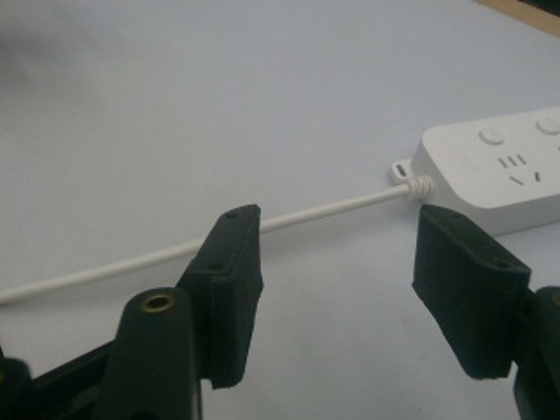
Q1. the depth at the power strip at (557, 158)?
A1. 21.3 centimeters

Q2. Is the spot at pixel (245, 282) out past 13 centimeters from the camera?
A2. no

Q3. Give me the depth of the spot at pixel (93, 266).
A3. 20.6 centimeters

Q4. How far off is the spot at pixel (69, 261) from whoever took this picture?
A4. 20.8 centimeters

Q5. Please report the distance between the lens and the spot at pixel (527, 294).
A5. 7.0 centimeters

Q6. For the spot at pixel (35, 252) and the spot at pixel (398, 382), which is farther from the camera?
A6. the spot at pixel (35, 252)

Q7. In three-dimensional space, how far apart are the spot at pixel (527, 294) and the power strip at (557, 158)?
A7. 19.0 centimeters

